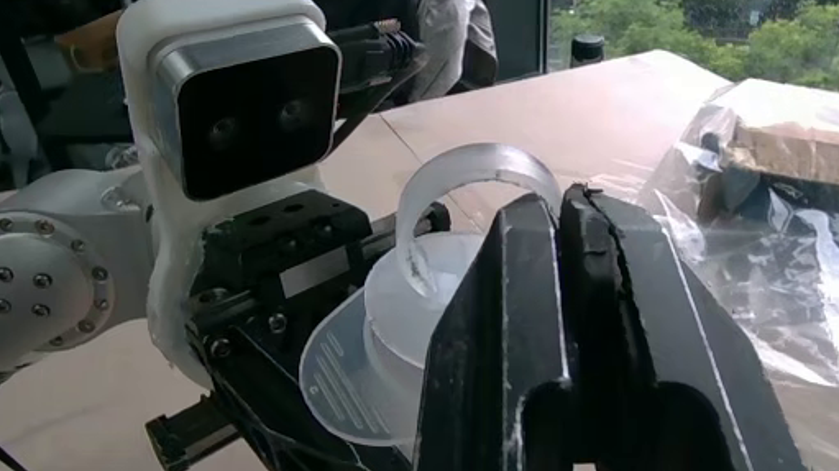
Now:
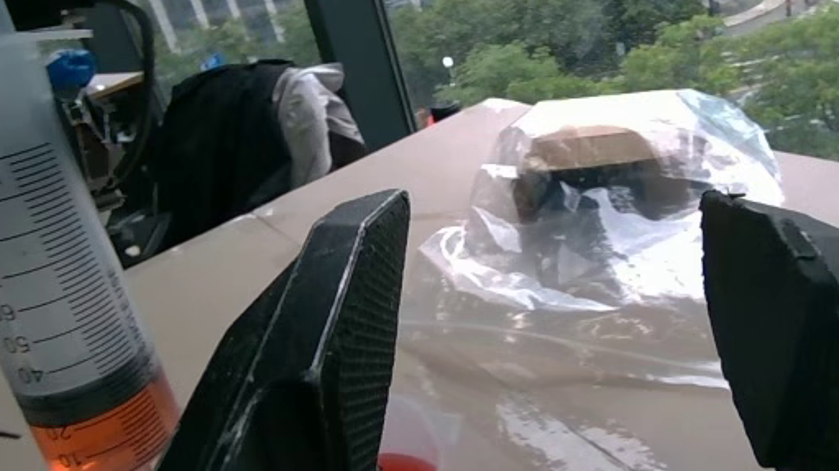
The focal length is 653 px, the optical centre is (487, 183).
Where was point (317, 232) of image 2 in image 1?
on the gripper
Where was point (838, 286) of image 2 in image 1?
on the gripper
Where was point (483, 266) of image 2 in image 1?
hidden
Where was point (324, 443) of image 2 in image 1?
on the gripper
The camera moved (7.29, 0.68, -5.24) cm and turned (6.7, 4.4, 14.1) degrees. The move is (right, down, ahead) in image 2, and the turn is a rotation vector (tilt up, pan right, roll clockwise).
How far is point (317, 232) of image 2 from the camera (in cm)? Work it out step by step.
In image 1: it moves with the camera, so can't triangulate
Estimated depth ≈ 7.7 cm
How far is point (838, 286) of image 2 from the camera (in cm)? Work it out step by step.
In image 1: it moves with the camera, so can't triangulate
Estimated depth ≈ 6.8 cm
